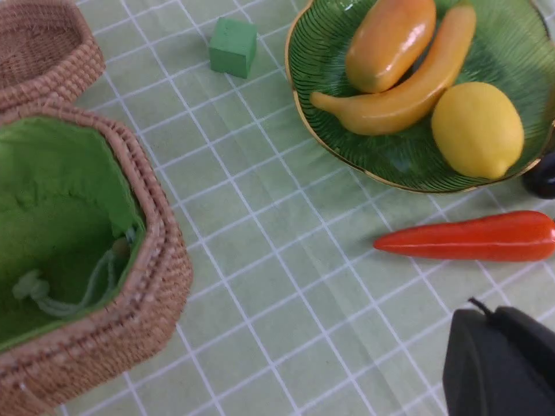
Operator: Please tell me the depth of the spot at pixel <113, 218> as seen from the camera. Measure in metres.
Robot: 0.39
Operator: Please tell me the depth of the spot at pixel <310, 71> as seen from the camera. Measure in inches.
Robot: 19
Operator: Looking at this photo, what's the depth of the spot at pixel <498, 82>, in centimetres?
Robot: 48
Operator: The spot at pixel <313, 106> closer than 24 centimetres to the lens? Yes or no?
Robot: no
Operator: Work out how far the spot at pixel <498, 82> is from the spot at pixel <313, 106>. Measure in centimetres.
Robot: 18
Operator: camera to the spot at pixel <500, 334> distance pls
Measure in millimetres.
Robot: 101
